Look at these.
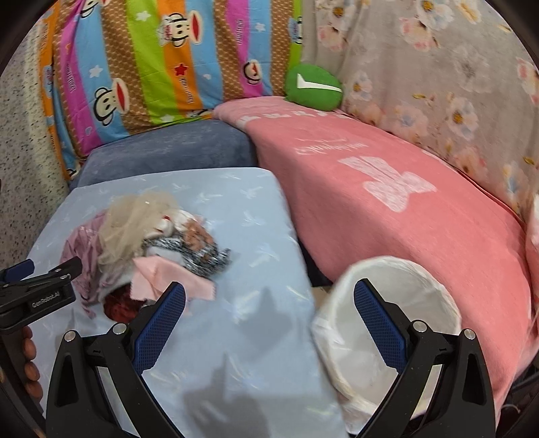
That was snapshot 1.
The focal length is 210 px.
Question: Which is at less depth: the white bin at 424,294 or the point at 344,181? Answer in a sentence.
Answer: Comparing the white bin at 424,294 with the point at 344,181, the nearer to the camera is the white bin at 424,294.

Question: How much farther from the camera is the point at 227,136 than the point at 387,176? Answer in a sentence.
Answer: Seen from the camera, the point at 227,136 lies further off than the point at 387,176 by about 281 mm.

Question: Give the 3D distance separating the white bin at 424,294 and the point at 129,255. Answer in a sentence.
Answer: A string stretched from the white bin at 424,294 to the point at 129,255 would measure 474 mm.

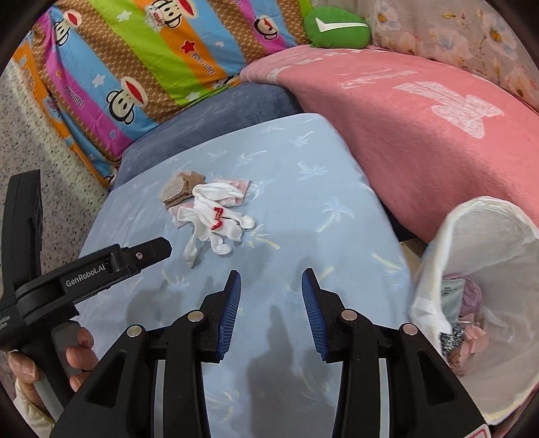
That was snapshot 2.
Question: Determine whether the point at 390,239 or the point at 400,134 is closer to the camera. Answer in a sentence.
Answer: Comparing the point at 390,239 with the point at 400,134, the nearer to the camera is the point at 390,239.

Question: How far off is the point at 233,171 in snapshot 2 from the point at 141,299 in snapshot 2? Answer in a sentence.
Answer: Between the point at 141,299 in snapshot 2 and the point at 233,171 in snapshot 2, the distance is 242 mm.

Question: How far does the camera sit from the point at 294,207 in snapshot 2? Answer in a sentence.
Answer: Along the camera's viewing axis, the point at 294,207 in snapshot 2 is 245 mm out.

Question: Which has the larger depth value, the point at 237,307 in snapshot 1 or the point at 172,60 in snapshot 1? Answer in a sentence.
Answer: As for the point at 237,307 in snapshot 1 and the point at 172,60 in snapshot 1, the farther away is the point at 172,60 in snapshot 1.

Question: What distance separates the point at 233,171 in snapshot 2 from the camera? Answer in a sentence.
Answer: The camera's distance to the point at 233,171 in snapshot 2 comes out to 330 mm.

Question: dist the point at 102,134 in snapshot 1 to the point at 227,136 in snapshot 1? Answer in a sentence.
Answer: Between the point at 102,134 in snapshot 1 and the point at 227,136 in snapshot 1, the distance is 626 mm.

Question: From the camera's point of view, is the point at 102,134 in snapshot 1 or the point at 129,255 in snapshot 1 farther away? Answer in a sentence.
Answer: When the point at 129,255 in snapshot 1 and the point at 102,134 in snapshot 1 are compared by camera distance, the farther is the point at 102,134 in snapshot 1.

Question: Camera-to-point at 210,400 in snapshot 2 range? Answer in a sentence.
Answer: The point at 210,400 in snapshot 2 sits 136 mm from the camera.

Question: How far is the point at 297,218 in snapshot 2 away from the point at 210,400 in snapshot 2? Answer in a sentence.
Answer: The Euclidean distance from the point at 297,218 in snapshot 2 to the point at 210,400 in snapshot 2 measures 213 mm.

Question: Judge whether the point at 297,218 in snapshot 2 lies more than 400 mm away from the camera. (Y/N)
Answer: N

